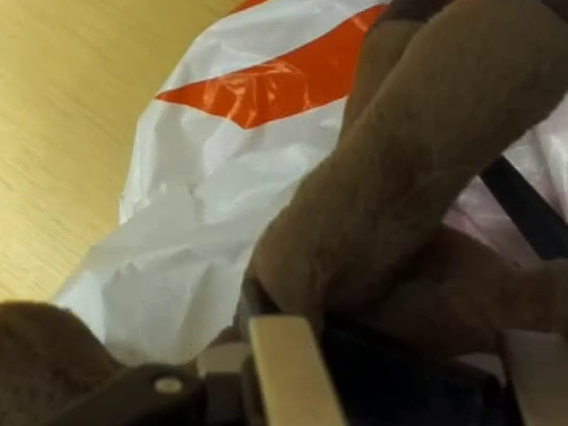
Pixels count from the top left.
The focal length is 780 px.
Prompt: From where this photo was taken, how far away is the point at (64, 258) (meters)?
Response: 0.40 m

Prompt: Which is farther out, the point at (526, 419) or the point at (527, 79)?
Response: the point at (527, 79)

Prompt: Work out how far the point at (450, 366) is from the camera's viewpoint. (Unit: meters)
Response: 0.13 m

Prompt: what depth is the point at (148, 119) at
(Unit: meters)
Response: 0.32 m

